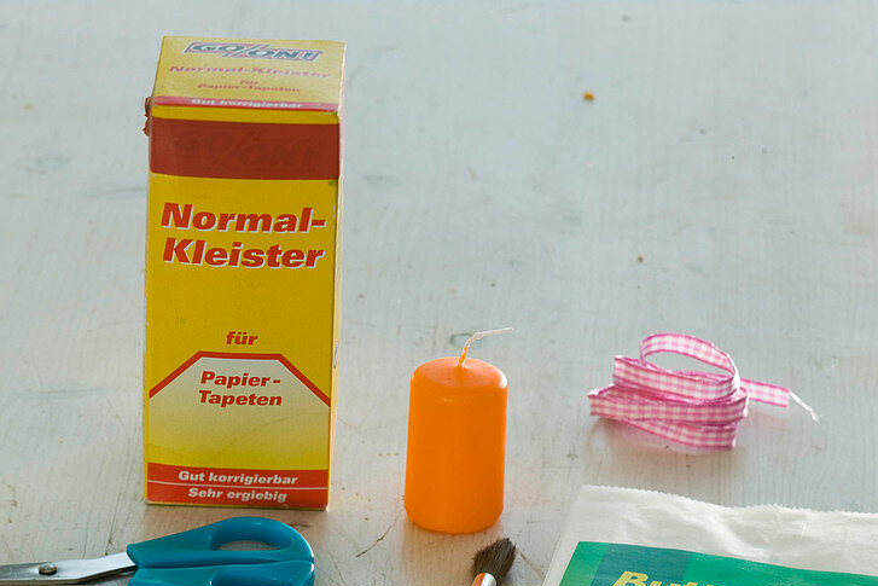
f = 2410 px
- width of the yellow cardboard box at (243, 273)?
- 2.3in
- What's your best estimate of how long the yellow cardboard box at (243, 273) is?
- 5.6in
